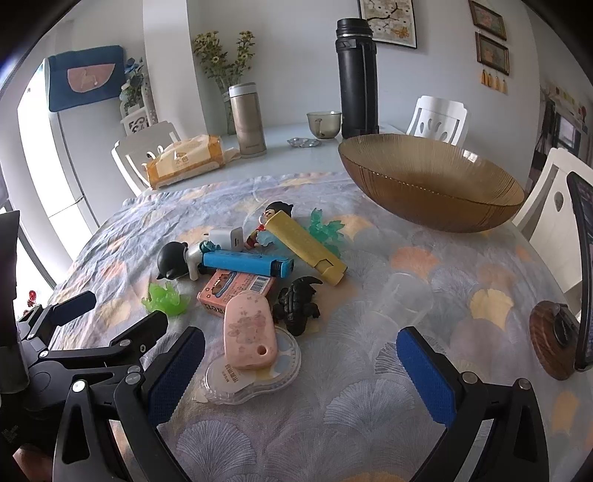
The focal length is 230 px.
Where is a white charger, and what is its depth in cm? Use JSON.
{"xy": [227, 237], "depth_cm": 22.0}
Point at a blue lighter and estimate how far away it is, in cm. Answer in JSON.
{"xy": [248, 263], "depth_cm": 18.4}
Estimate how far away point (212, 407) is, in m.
0.123
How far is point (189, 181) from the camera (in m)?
0.452
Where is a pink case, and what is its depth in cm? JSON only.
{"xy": [249, 332], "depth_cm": 13.8}
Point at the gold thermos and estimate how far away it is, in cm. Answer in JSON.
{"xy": [248, 120], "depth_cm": 46.2}
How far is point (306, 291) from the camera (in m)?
0.170
